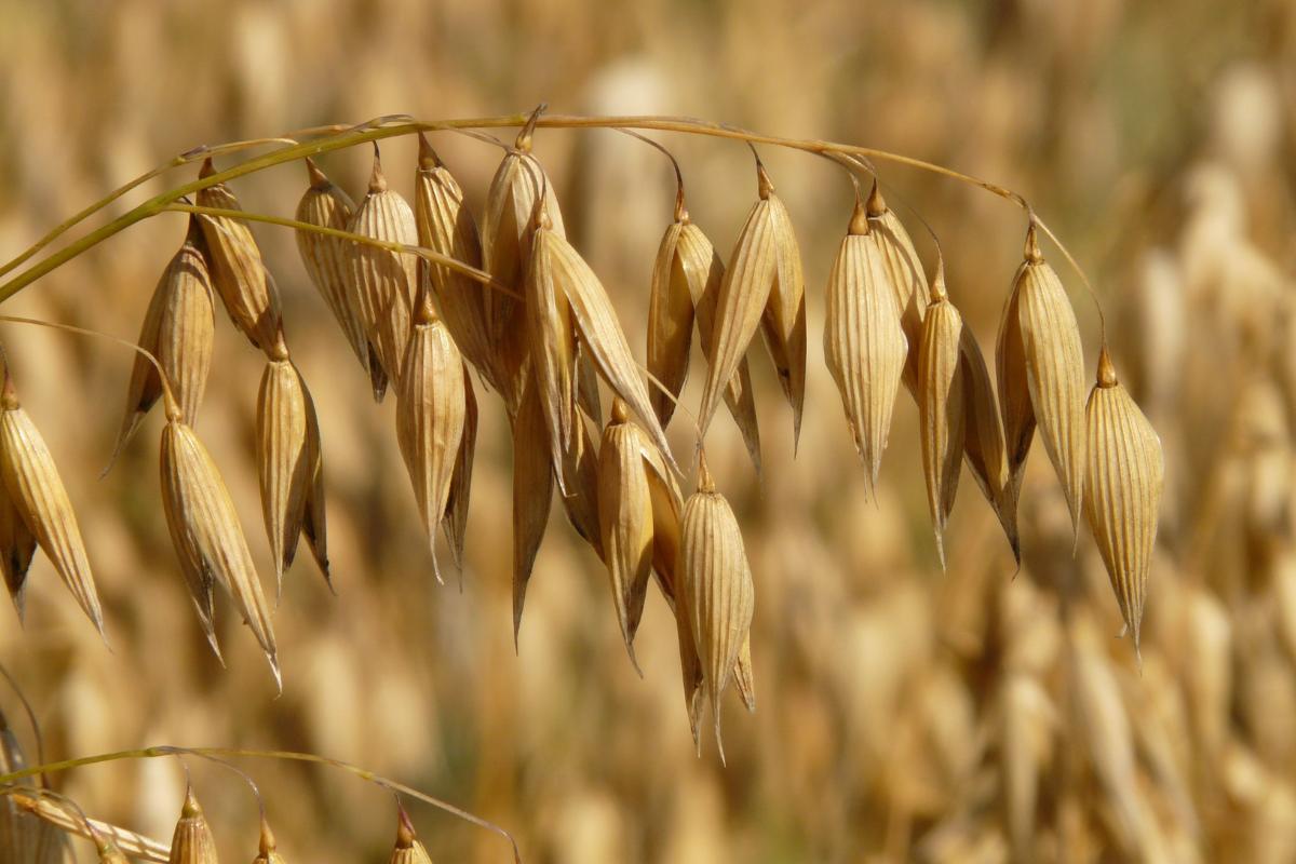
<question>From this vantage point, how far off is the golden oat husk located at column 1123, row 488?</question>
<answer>approx. 16.2 cm</answer>
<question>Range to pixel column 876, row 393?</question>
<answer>approx. 16.0 cm</answer>
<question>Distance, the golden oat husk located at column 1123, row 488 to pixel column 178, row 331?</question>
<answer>approx. 7.4 cm</answer>
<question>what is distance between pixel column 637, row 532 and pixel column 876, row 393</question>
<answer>approx. 2.1 cm</answer>
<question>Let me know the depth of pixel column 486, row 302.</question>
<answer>approx. 16.2 cm</answer>
